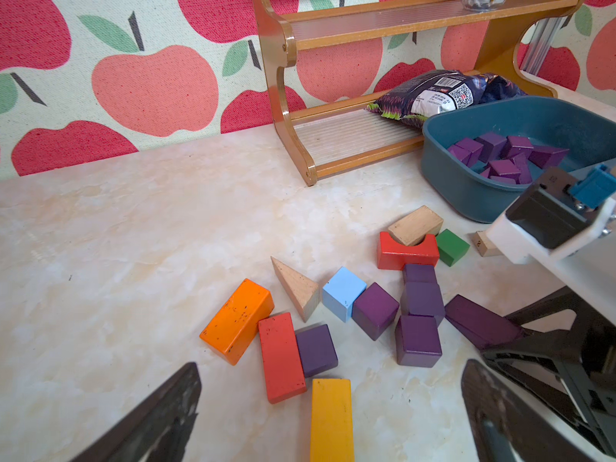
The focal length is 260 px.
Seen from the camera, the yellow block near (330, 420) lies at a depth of 18 centimetres.
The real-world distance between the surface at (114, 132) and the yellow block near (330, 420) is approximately 55 centimetres.
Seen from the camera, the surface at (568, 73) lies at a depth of 56 centimetres.
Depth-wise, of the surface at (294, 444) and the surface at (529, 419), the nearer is the surface at (529, 419).
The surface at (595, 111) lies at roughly 45 centimetres from the camera.
